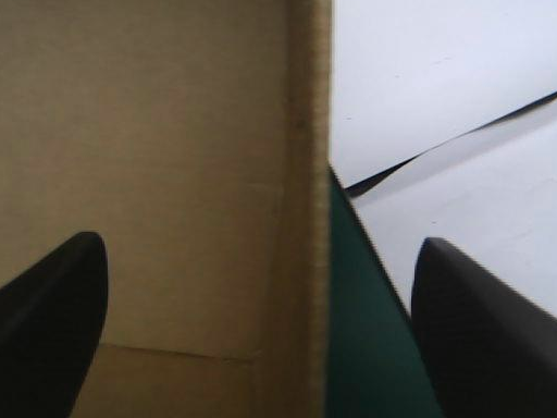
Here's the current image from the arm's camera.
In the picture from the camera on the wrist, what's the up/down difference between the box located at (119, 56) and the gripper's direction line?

2.2 cm up.

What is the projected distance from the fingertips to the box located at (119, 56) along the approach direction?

12.5 cm.

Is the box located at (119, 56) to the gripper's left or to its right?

Left.

